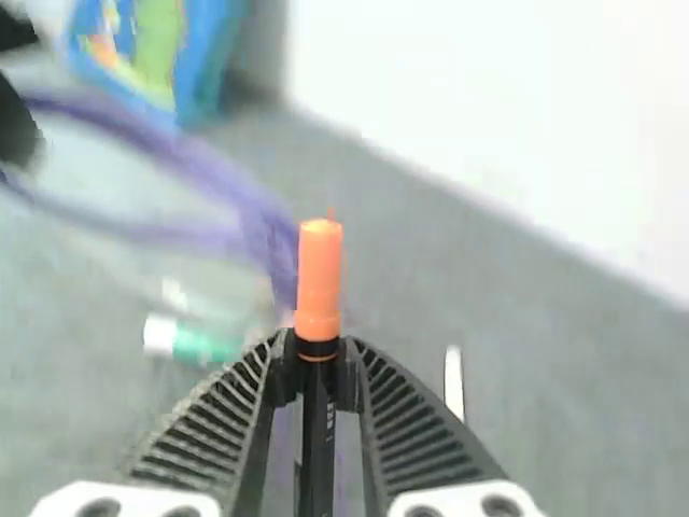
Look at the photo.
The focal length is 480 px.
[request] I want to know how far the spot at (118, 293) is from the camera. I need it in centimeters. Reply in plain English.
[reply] The spot at (118, 293) is at a depth of 37.4 cm.
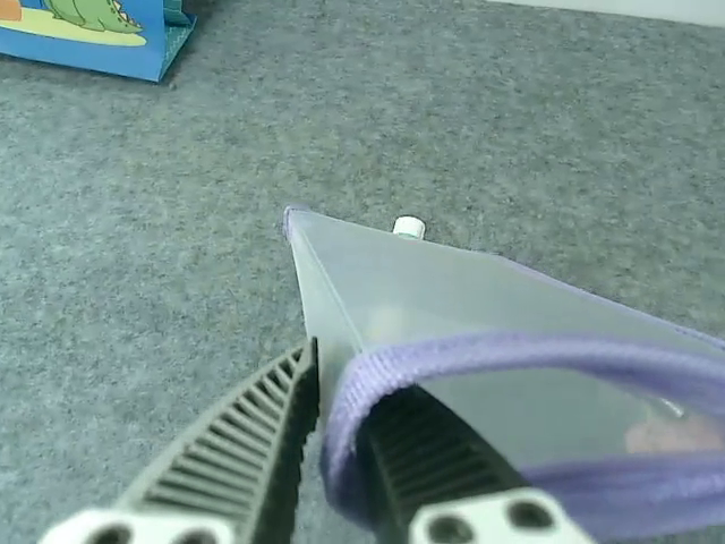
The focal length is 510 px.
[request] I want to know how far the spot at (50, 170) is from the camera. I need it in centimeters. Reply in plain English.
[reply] The spot at (50, 170) is at a depth of 36.4 cm.
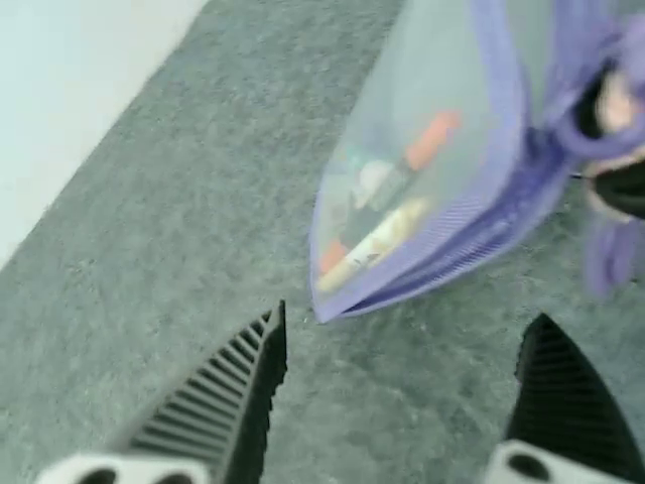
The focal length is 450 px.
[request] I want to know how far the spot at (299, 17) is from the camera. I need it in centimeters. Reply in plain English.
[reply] The spot at (299, 17) is at a depth of 43.4 cm.
